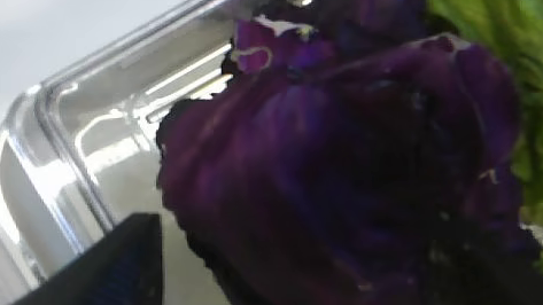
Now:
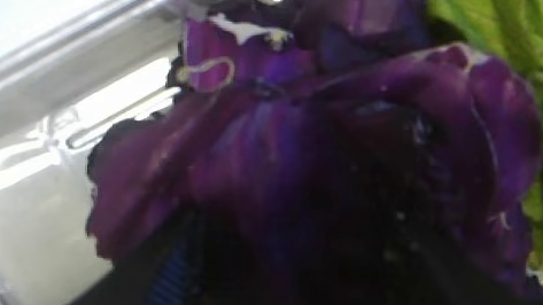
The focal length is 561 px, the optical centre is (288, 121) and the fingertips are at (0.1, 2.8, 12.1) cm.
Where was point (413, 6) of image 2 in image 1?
[414, 6]
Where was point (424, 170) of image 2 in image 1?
[426, 135]
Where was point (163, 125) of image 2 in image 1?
[215, 100]
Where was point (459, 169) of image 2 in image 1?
[454, 134]
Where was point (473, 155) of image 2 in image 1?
[464, 122]
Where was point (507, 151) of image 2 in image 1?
[491, 119]
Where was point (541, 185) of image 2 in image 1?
[528, 151]
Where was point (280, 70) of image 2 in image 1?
[307, 57]
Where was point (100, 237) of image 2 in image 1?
[166, 189]
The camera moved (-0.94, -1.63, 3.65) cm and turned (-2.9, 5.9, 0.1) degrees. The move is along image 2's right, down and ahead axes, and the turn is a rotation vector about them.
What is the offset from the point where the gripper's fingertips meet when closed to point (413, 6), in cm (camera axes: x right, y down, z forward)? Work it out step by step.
Same point in image 1: (414, 6)
Lens distortion: small
Without the rotation = (414, 6) rotated by (2.9, -5.9, -0.1) degrees = (355, -22)
Shift in x = 355 - 413 = -58 px
Pixels from centre = 355 - 288 = 67 px
Depth = (focal length * move right - pixels from centre * move ahead) / shift = (561 * (-0.94) - 67 * 3.65) / (-58) = (-527.34 - 244.55) / (-58) = -771.89 / (-58) = 13.3 cm
Right of the camera = (x - centre x) * depth / focal length = (413 - 288) * 13.3 / 561 = 3.0 cm
Down from the camera = (y - centre y) * depth / focal length = (6 - 121) * 13.3 / 561 = -2.7 cm
From the fingertips = (right, down, depth) - fingertips = (3.0, -2.7, 13.3) - (0.1, 2.8, 12.1) = (2.9, -5.5, 1.2) cm
Would the fingertips close on that exact spot? no
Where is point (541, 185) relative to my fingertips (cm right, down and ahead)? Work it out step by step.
Same point in image 1: (528, 151)
Lens distortion: small
Without the rotation = (528, 151) rotated by (2.9, -5.9, -0.1) degrees = (462, 122)
Shift in x = 462 - 541 = -79 px
Pixels from centre = 462 - 288 = 174 px
Depth = (focal length * move right - pixels from centre * move ahead) / shift = (561 * (-0.94) - 174 * 3.65) / (-79) = (-527.34 - 635.1) / (-79) = -1162.44 / (-79) = 14.7 cm
Right of the camera = (x - centre x) * depth / focal length = (541 - 288) * 14.7 / 561 = 6.6 cm
Down from the camera = (y - centre y) * depth / focal length = (185 - 121) * 14.7 / 561 = 1.7 cm
From the fingertips = (right, down, depth) - fingertips = (6.6, 1.7, 14.7) - (0.1, 2.8, 12.1) = (6.5, -1.1, 2.6) cm
Would the fingertips close on that exact spot? no
